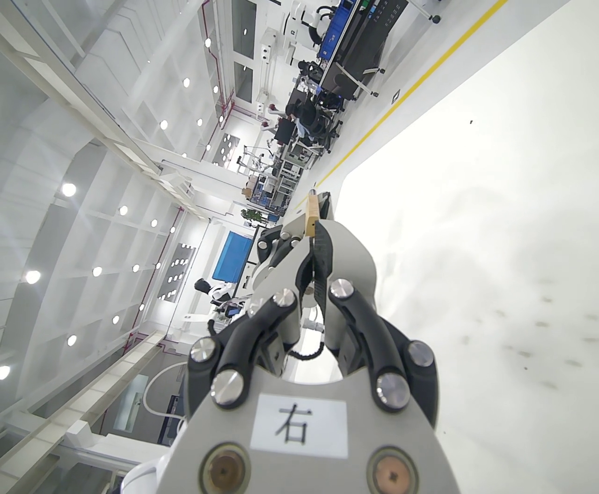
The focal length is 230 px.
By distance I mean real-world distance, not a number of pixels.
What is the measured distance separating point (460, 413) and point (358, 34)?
12.055 feet

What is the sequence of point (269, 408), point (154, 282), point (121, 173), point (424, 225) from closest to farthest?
point (269, 408) < point (424, 225) < point (121, 173) < point (154, 282)

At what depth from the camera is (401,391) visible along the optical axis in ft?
0.21

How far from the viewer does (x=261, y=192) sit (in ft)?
21.06

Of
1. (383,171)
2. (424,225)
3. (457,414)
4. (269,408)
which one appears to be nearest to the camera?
(269,408)

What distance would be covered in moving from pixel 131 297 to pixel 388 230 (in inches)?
318.42

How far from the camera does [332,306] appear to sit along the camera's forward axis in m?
0.09

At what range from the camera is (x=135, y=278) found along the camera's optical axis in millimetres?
6441

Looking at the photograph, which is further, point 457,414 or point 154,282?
point 154,282

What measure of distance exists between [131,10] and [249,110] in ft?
13.90

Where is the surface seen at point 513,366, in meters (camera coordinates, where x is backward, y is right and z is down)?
(-0.183, 0.189, 0.116)

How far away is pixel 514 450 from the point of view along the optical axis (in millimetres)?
155

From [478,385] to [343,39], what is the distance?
3.70 metres

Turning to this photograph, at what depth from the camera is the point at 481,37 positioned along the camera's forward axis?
1.42 meters

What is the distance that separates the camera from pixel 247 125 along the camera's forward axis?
745.0 centimetres

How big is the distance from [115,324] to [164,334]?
138.6 centimetres

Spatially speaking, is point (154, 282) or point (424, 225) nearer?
point (424, 225)

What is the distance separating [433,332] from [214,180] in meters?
6.85

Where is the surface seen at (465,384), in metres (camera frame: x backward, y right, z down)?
(-0.216, 0.169, 0.151)

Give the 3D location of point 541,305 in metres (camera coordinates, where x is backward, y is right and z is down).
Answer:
(-0.180, 0.210, 0.061)

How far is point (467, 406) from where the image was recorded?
8.11 inches

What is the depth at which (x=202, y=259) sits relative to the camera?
7156mm
